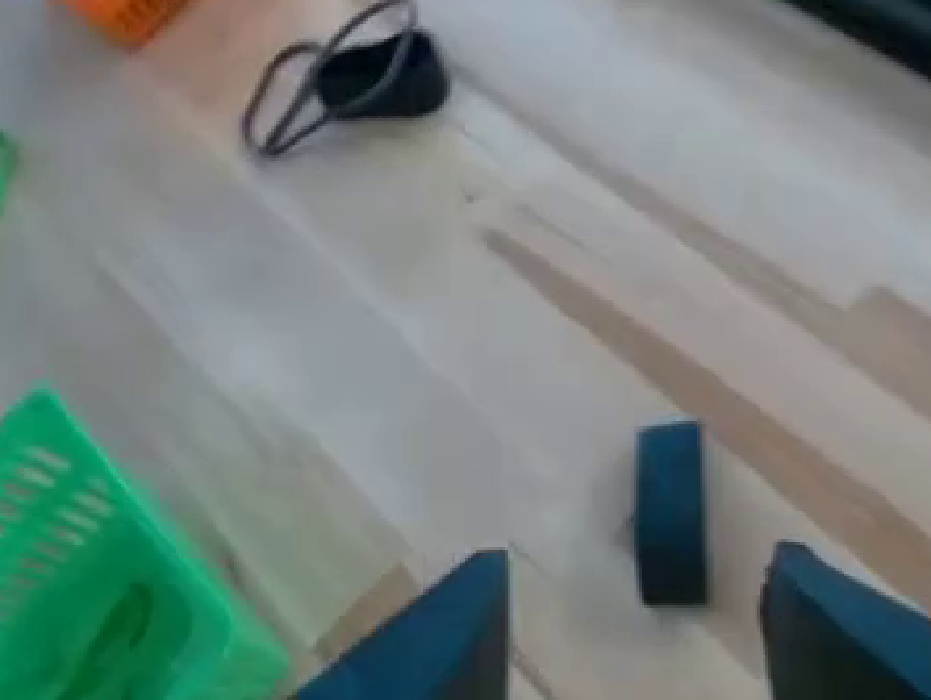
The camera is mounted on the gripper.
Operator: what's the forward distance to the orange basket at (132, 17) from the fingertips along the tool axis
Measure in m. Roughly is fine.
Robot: About 0.32 m, forward only.
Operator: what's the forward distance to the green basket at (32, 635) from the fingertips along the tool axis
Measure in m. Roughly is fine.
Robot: About 0.15 m, forward only.
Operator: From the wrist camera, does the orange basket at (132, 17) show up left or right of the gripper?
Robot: My answer: left.
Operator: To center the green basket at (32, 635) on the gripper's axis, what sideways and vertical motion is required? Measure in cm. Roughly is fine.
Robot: The in-plane displacement from the gripper axis to the green basket at (32, 635) amounts to 19 cm to the left and 11 cm down.
